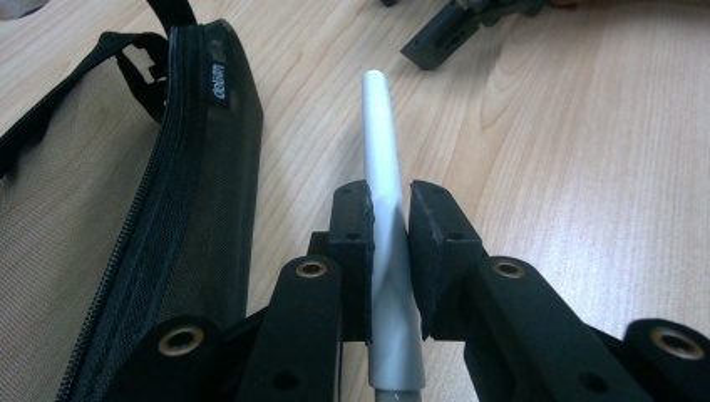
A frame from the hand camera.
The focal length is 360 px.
**Which is farther away in this picture, the case @ (108, 218) or pixel (99, 307)? Return JSON.**
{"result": "case @ (108, 218)"}

**Not the pixel distance, the real one: how far is pixel (74, 29) from the case @ (108, 218) in millimeters? Return JSON.**
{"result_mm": 190}

**Could you check if pixel (432, 171) is closer to the camera than 90mm? Return JSON.**
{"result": false}

